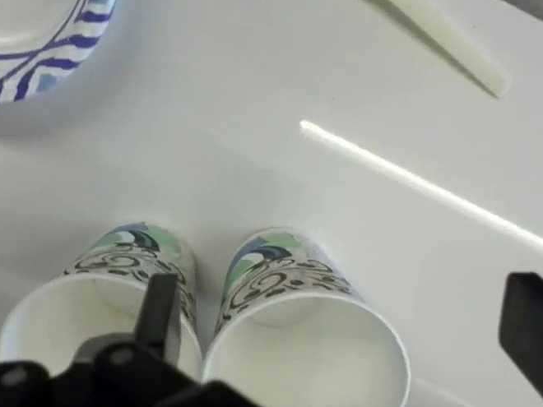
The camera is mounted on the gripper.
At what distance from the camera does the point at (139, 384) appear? 105 millimeters.
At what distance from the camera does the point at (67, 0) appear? 304 millimeters.
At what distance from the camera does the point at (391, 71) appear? 326 millimeters.
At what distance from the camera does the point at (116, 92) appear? 323 millimeters.
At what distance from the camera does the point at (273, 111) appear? 330 millimeters.
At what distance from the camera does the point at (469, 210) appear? 351 millimeters.
